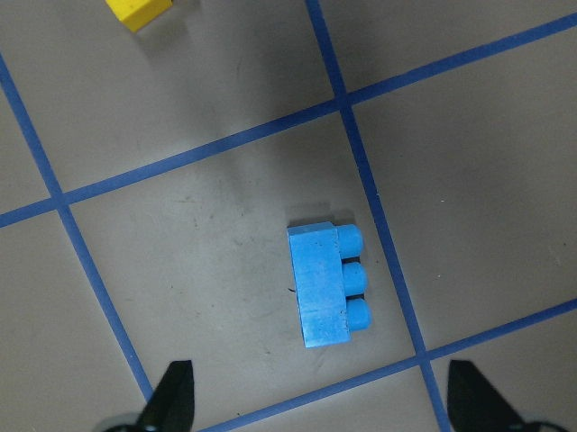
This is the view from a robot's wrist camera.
- How far in the gripper's pointing direction does the blue block lie beyond the fingertips?
A: 1 inch B: 6 inches C: 3 inches D: 14 inches
- B
- Which way is the blue block from the gripper, left or right?
A: right B: left
- A
